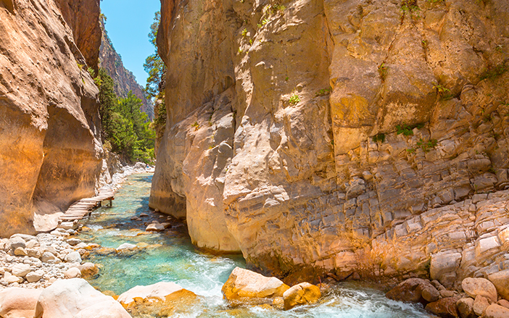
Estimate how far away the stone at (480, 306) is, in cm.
480.9
